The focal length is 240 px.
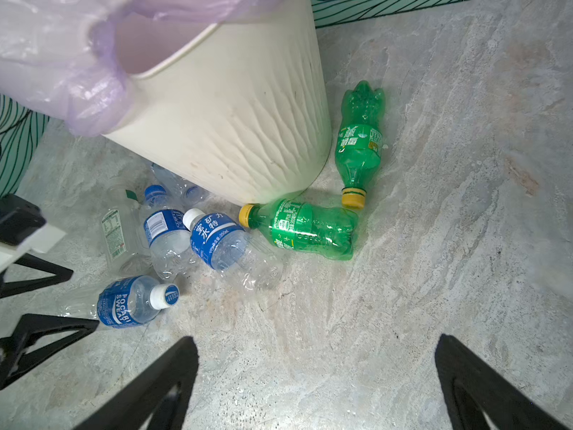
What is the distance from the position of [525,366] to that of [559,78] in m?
0.346

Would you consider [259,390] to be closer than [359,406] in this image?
No

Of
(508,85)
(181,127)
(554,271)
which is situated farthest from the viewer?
(508,85)

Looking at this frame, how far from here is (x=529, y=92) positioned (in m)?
0.289

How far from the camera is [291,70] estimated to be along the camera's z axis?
208mm

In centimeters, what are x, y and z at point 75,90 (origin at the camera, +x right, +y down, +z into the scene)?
(-10.9, -6.1, 14.0)

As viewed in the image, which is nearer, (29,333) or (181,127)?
(181,127)

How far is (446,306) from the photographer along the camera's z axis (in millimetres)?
260

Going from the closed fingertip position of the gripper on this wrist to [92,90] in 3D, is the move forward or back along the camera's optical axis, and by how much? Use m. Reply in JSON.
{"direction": "forward", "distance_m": 0.048}

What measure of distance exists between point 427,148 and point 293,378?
1.091ft

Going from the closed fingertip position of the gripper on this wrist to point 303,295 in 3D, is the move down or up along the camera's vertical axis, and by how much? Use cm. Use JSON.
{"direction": "down", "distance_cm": 5.1}

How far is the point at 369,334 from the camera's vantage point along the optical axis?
0.281 metres

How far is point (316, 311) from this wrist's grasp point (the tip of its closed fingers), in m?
0.229

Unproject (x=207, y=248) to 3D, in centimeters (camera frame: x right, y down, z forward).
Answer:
(-9.7, 4.0, 32.1)

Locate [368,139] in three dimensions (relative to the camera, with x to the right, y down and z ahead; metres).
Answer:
(0.104, -0.088, 0.291)

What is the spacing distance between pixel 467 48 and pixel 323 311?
1.390 feet

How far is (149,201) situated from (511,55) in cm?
58.9

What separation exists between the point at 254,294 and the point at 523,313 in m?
0.318

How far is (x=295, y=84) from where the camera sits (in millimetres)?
221

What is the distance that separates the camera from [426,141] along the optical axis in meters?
0.321

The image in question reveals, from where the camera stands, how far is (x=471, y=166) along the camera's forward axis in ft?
0.953

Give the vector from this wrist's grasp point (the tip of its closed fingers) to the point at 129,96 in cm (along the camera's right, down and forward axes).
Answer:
(-10.2, -11.5, 6.0)

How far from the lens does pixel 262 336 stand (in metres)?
0.327

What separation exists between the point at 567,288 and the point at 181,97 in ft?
1.306

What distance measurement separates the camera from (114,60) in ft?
0.450

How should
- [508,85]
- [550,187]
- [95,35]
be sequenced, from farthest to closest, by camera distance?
[508,85] → [550,187] → [95,35]

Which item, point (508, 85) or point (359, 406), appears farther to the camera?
point (508, 85)
